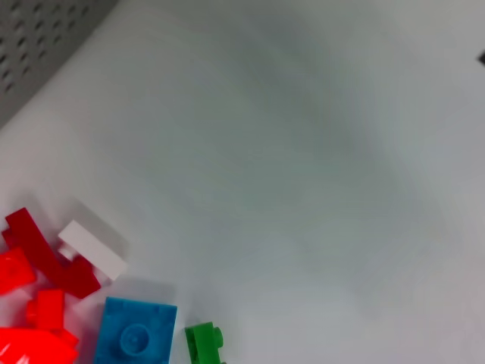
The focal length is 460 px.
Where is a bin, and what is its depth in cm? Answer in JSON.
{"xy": [37, 46], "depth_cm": 18.8}
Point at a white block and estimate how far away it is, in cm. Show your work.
Position in the image: (93, 251)
Opposite edges: (65, 228), (120, 273)
Apparent span = √((120 - 65)² + (273 - 228)²) = 71 px
Physical span ≈ 3.1 cm
Distance from the camera = focal length × physical span / apparent span = 460 × 3.1 / 71 = 20.1 cm
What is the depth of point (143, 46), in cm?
25.6
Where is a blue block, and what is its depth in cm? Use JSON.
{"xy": [137, 336], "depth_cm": 20.3}
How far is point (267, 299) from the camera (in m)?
0.23
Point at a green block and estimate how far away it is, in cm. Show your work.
Position in the image: (201, 344)
Opposite edges: (187, 343), (222, 343)
Apparent span = 222 - 187 = 35 px
Physical span ≈ 1.7 cm
Distance from the camera = focal length × physical span / apparent span = 460 × 1.7 / 35 = 22.3 cm
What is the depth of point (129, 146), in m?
0.24
